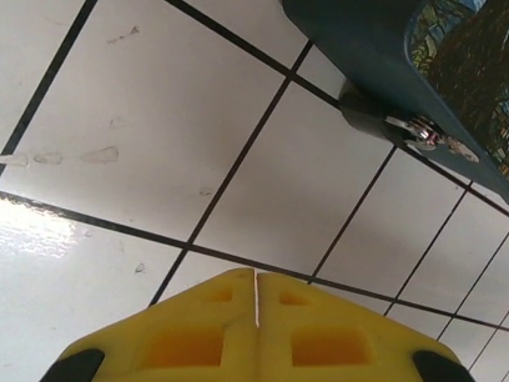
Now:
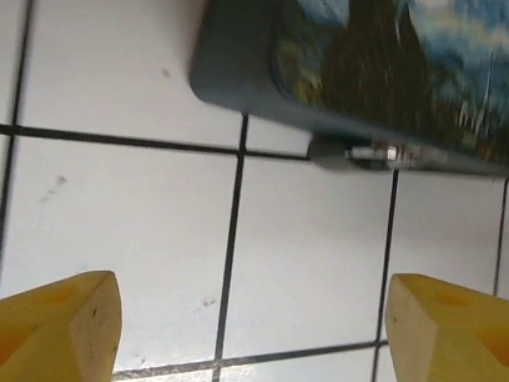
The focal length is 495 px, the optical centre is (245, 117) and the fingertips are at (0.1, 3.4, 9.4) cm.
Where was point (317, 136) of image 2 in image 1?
[362, 91]
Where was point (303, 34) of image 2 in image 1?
[445, 5]
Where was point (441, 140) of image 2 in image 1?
[483, 144]
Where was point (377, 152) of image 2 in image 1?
[409, 128]
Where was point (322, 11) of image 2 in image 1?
out of view
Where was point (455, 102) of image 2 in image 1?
out of view
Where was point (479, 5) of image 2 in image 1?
out of view
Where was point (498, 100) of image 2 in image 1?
out of view
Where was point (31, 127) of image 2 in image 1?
out of view
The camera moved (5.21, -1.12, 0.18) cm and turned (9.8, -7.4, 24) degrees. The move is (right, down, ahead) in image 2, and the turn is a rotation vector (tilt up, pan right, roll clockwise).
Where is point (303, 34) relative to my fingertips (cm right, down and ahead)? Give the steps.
In image 1: (445, 5)
Lens distortion: small
Without the rotation = (445, 5) rotated by (-9.8, 7.4, -24) degrees = (465, 0)
Parallax in x = 465 - 303 = 162 px
Pixels from centre = 465 - 245 = 220 px
Depth = (focal length * move right - pixels from centre * move ahead) / parallax = (495 * 5.21 - 220 * 0.18) / 162 = (2578.95 - 39.6) / 162 = 2539.35 / 162 = 15.7 cm
Right of the camera = (x - centre x) * depth / focal length = (303 - 245) * 15.7 / 495 = 1.8 cm
Down from the camera = (y - centre y) * depth / focal length = (34 - 117) * 15.7 / 495 = -2.6 cm
Offset = (right, down, depth) - fingertips = (1.8, -2.6, 15.7) - (0.1, 3.4, 9.4) = (1.7, -6.0, 6.3) cm
If I closed now, would that point be between the fingertips? no
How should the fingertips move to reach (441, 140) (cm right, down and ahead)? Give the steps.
In image 1: (483, 144)
Lens distortion: small
Without the rotation = (483, 144) rotated by (-9.8, 7.4, -24) degrees = (575, 111)
Parallax in x = 575 - 441 = 134 px
Pixels from centre = 575 - 245 = 330 px
Depth = (focal length * move right - pixels from centre * move ahead) / parallax = (495 * 5.21 - 330 * 0.18) / 134 = (2578.95 - 59.4) / 134 = 2519.55 / 134 = 18.8 cm
Right of the camera = (x - centre x) * depth / focal length = (441 - 245) * 18.8 / 495 = 7.4 cm
Down from the camera = (y - centre y) * depth / focal length = (140 - 117) * 18.8 / 495 = 0.9 cm
Offset = (right, down, depth) - fingertips = (7.4, 0.9, 18.8) - (0.1, 3.4, 9.4) = (7.3, -2.5, 9.4) cm
If I closed now, would that point be between the fingertips? no
